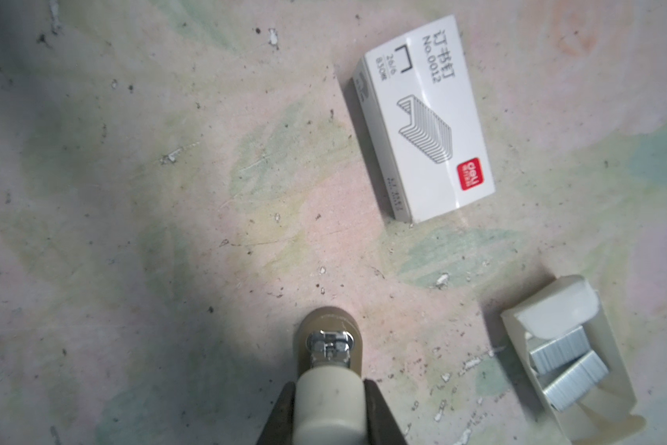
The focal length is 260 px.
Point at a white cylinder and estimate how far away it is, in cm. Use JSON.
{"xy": [331, 403], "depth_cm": 7.4}
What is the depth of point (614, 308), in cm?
11.6
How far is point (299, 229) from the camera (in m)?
0.109
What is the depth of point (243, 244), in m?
0.110
